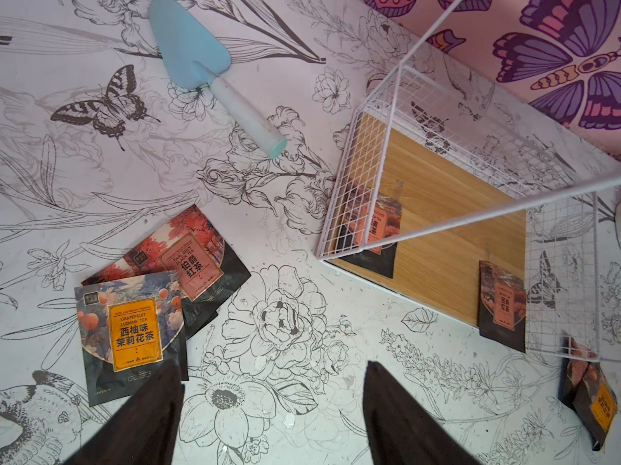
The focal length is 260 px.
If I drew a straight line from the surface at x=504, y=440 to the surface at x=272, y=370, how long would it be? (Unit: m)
0.303 m

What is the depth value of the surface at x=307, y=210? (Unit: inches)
11.8 in

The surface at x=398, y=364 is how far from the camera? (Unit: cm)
31.1 cm

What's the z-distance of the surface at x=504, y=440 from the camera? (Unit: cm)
35.1 cm

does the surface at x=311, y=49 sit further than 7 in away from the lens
Yes

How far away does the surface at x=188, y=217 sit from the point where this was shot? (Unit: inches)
9.5 in

